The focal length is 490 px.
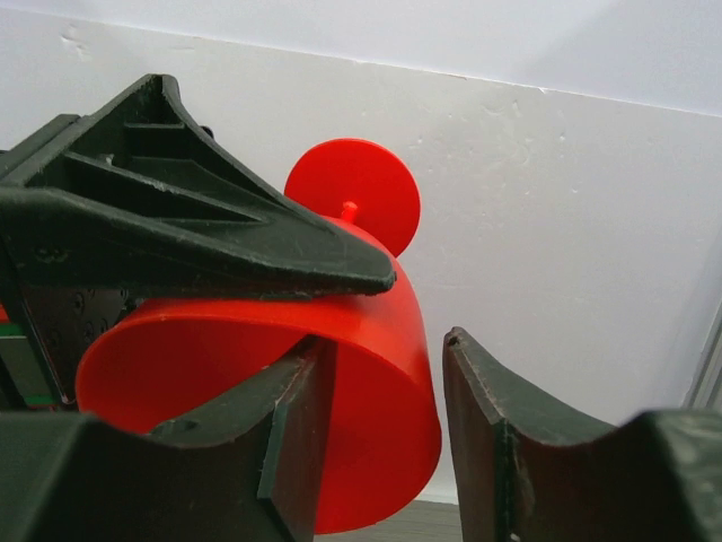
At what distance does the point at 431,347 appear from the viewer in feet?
2.15

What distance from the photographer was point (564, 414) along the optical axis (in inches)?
3.02

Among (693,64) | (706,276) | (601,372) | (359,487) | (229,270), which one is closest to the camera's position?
(229,270)

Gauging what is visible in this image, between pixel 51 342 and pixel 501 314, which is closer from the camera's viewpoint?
pixel 51 342

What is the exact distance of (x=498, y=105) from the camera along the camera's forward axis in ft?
1.81

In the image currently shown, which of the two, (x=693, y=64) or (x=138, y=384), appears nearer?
(x=138, y=384)

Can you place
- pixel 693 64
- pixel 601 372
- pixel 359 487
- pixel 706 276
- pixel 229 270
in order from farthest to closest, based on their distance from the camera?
pixel 601 372 → pixel 706 276 → pixel 693 64 → pixel 359 487 → pixel 229 270

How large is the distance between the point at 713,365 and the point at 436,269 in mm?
389

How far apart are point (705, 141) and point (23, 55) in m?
0.79

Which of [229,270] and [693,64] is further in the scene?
[693,64]

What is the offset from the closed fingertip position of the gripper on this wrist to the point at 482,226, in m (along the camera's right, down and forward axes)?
(0.143, -0.075, 0.446)

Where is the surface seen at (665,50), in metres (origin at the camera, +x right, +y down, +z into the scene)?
(0.337, -0.245, 0.516)

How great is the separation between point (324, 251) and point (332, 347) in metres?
0.03

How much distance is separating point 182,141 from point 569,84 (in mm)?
509

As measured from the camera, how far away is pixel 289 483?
8.7 cm

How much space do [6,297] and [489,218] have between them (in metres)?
0.54

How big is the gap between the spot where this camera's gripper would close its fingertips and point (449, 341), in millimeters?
23

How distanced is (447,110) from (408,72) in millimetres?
60

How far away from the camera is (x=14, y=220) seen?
10.4cm

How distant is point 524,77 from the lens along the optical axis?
0.54 meters

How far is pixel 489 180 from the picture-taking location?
57.7cm

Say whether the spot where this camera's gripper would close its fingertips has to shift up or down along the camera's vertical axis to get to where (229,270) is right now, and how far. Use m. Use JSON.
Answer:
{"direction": "up", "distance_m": 0.020}

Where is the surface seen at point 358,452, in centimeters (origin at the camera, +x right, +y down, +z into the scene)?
(-0.1, 5.2, 13.9)

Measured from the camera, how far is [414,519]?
2.184ft

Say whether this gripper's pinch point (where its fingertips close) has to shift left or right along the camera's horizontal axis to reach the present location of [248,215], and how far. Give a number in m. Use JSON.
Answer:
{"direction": "left", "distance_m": 0.037}

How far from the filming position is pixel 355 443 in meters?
0.14

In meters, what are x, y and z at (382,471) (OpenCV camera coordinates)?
(0.006, 0.057, 0.138)
